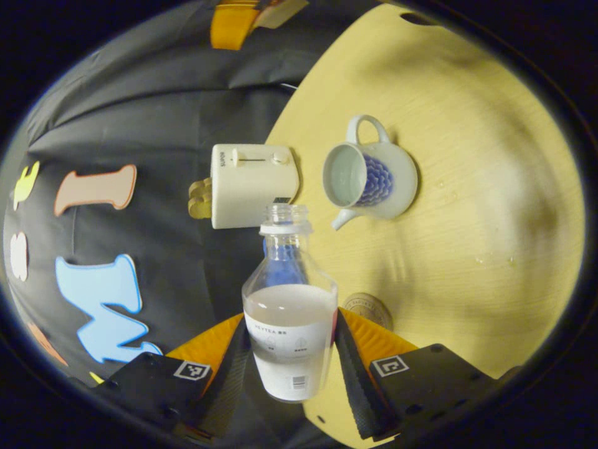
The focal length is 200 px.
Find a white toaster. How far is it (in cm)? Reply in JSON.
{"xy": [254, 184], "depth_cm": 34.8}
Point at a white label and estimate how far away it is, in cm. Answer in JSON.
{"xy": [291, 325], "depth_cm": 9.4}
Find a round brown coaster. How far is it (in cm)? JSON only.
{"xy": [367, 310], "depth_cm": 20.9}
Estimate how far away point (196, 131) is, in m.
0.504
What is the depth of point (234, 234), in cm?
49.5
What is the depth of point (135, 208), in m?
0.415
